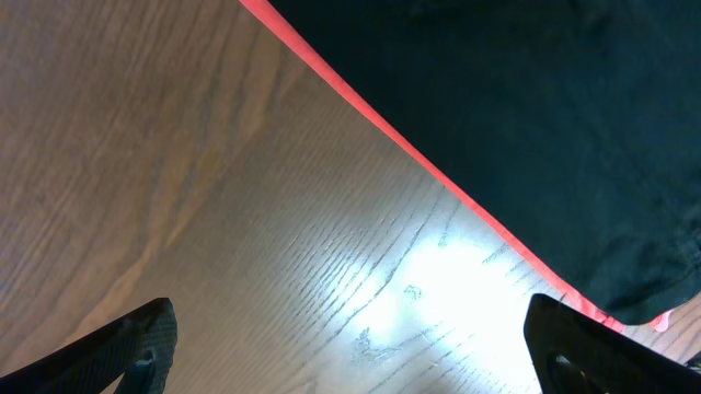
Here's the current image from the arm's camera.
**In end-effector terms, how much left/right and up/down until the tool tip points at the dark garment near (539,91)?
A. 14.1 cm to the left, 3.3 cm up
B. 14.1 cm to the right, 3.3 cm down
C. 14.1 cm to the left, 3.3 cm down
D. 14.1 cm to the right, 3.3 cm up**
D

**How far ahead of the fingertips is the dark garment, measured along the gripper's pointing direction?
A. 13.3 cm
B. 29.7 cm
C. 44.3 cm
D. 19.9 cm**
D

